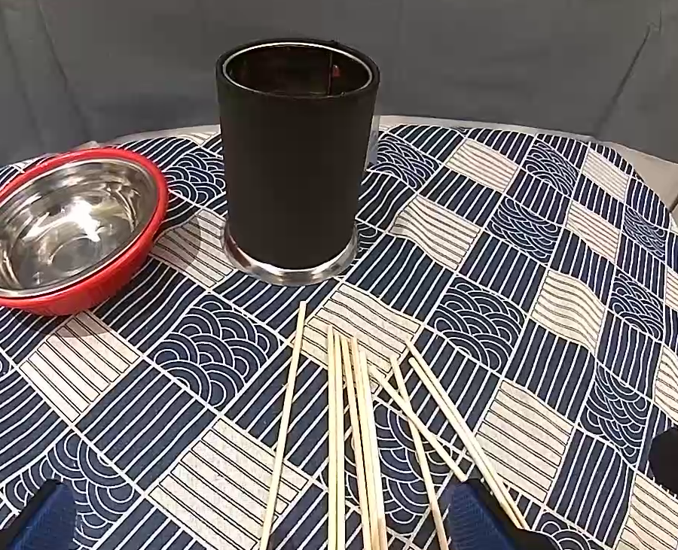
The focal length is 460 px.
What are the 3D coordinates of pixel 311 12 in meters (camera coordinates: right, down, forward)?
(-0.017, -0.278, 0.432)

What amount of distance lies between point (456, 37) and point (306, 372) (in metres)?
0.419

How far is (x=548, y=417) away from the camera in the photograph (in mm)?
295

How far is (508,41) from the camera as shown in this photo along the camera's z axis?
0.485 meters

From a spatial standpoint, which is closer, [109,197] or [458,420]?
[458,420]

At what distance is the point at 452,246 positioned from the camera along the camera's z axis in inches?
15.44

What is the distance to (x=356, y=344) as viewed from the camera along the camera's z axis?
317mm

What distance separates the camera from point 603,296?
1.242ft

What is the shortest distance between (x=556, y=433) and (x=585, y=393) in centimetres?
4.7

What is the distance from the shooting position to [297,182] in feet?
0.995

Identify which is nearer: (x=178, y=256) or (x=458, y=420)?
(x=458, y=420)

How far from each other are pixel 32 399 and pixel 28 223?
0.182m

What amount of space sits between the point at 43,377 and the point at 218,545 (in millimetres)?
178

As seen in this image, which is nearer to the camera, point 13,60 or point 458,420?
point 458,420

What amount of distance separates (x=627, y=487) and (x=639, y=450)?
0.033 meters

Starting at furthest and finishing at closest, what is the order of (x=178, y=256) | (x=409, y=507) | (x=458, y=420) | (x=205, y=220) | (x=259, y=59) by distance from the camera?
(x=205, y=220)
(x=178, y=256)
(x=259, y=59)
(x=458, y=420)
(x=409, y=507)

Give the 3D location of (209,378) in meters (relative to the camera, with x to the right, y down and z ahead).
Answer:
(-0.085, 0.068, 0.292)

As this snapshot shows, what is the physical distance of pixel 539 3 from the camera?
44.6cm

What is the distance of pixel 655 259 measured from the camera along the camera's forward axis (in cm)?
43.4

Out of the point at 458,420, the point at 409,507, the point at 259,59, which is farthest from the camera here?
the point at 259,59

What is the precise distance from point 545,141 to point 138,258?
497 millimetres

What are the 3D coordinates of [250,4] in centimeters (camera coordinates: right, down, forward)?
(-7.6, -28.1, 41.1)

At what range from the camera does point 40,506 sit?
0.243ft
